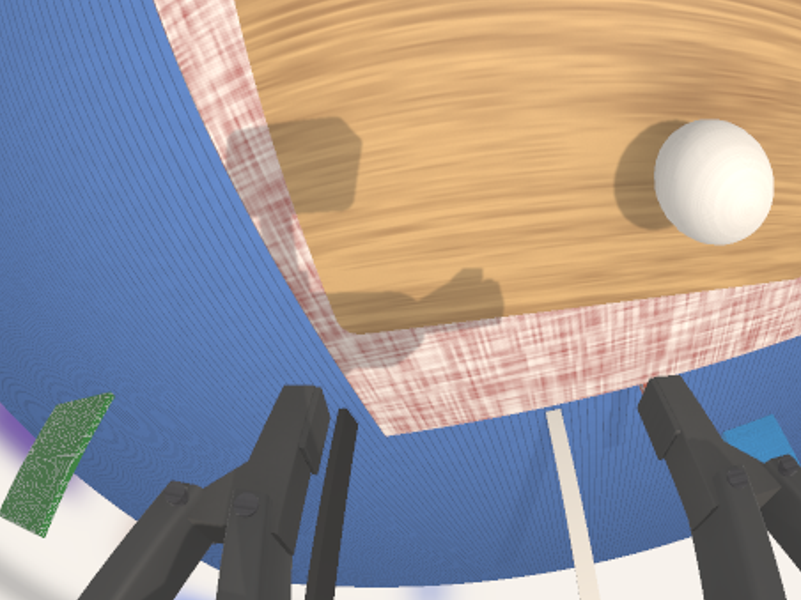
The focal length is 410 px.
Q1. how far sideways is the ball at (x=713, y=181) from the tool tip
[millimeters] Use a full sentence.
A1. Centering the tool tip on the ball at (x=713, y=181) calls for a sideways translation of 87 millimetres to the right.

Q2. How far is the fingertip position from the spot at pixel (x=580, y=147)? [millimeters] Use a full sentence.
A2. The spot at pixel (x=580, y=147) is located 126 millimetres from the end effector's fingertips.

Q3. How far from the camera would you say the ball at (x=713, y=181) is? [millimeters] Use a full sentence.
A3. Relative to the camera, the ball at (x=713, y=181) sits at a depth of 119 millimetres.

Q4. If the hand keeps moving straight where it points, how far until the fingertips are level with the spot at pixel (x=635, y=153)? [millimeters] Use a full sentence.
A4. In the gripper's forward direction, the gap from the tips to the spot at pixel (x=635, y=153) measures 111 millimetres.

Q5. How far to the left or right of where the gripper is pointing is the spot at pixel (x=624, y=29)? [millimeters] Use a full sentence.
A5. The horizontal offset in the image from the tool tip to the spot at pixel (x=624, y=29) is 64 millimetres to the right.

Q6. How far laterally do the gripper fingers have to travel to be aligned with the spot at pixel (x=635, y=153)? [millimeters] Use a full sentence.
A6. The arm's lateral step to align the jaws with the spot at pixel (x=635, y=153) is 76 millimetres to the right.

